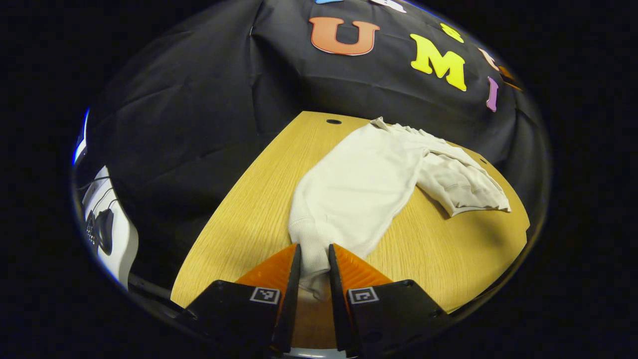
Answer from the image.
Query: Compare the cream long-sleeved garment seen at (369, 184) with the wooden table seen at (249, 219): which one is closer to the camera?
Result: the wooden table
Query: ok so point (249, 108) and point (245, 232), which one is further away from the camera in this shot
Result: point (249, 108)
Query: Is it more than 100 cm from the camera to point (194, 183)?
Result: no
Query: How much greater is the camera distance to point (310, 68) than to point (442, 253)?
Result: 36.0 cm
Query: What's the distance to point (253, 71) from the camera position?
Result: 47.2 cm
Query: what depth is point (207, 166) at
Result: 52.3 cm
